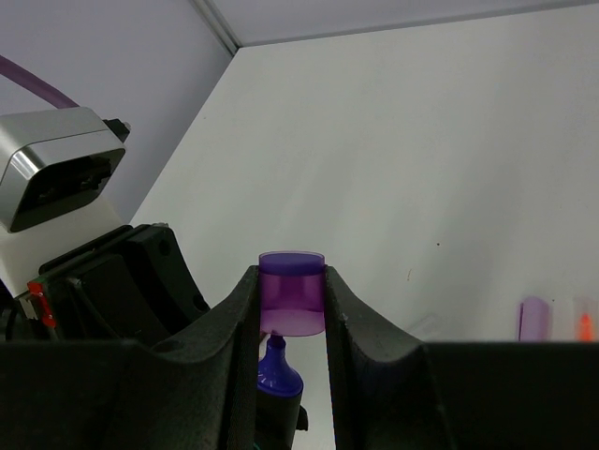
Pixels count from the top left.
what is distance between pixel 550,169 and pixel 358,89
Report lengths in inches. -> Straight line: 11.7 inches.
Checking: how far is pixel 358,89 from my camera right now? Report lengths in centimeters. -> Roughly 56.5 centimeters from the viewpoint.
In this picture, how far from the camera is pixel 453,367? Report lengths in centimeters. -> Looks like 3.3 centimeters.
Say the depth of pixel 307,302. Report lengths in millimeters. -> Depth: 137 millimeters.
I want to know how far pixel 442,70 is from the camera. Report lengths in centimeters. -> Around 50.6 centimeters.
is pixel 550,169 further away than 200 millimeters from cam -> Yes.
